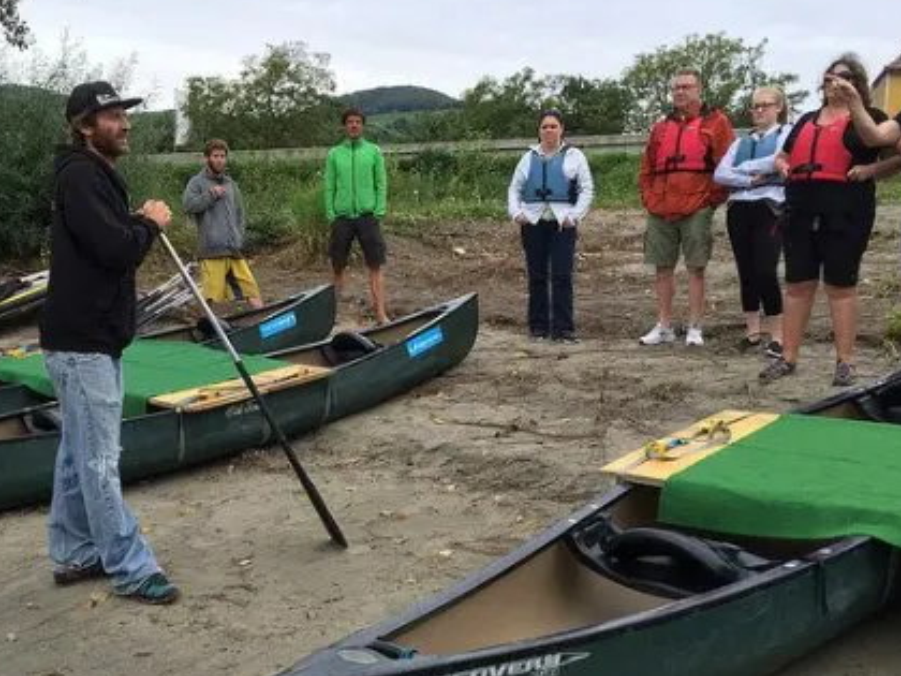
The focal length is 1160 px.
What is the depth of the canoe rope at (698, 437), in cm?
456.2
